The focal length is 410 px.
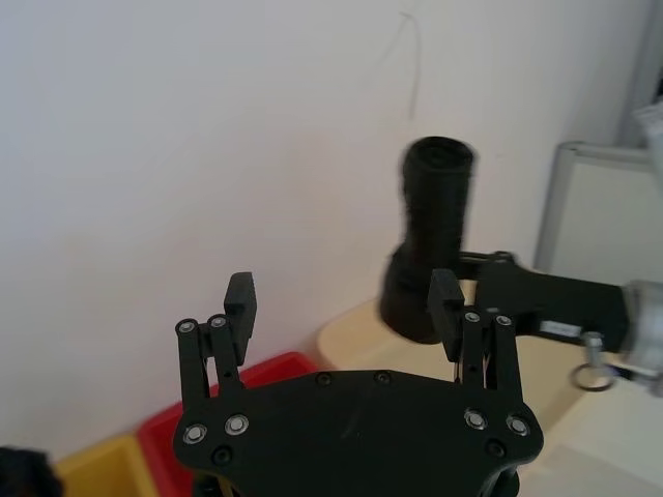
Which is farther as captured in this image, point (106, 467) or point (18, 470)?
point (106, 467)

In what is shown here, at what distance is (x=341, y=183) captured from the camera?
1.489 ft

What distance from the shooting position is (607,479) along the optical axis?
0.448m

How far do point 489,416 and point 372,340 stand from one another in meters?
0.456

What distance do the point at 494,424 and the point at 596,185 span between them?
0.740 metres

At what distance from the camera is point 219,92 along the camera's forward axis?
0.321m

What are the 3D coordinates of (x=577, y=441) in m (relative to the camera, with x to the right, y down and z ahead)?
(0.301, 0.233, 0.491)

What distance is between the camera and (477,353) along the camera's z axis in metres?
0.140

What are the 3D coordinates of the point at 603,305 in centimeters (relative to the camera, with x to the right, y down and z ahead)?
(17.3, 3.6, 25.7)

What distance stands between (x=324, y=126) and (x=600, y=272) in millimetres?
617

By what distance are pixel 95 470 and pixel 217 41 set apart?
361 mm

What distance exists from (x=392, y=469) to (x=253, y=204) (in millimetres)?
322

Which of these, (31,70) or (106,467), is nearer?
(31,70)

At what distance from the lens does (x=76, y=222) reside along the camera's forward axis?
0.951 feet

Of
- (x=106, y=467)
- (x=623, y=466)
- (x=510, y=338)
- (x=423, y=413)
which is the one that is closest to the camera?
(x=423, y=413)

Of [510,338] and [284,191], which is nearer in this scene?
[510,338]

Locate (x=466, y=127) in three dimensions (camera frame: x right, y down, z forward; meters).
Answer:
(0.181, -0.163, 0.541)

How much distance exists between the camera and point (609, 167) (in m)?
0.670

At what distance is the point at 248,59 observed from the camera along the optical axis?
1.062 feet

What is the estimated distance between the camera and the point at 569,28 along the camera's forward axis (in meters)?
0.619

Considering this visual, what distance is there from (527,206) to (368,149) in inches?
18.07

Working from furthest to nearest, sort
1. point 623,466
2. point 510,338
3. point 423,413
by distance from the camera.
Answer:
point 623,466, point 510,338, point 423,413

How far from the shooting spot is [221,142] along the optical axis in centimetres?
34.1
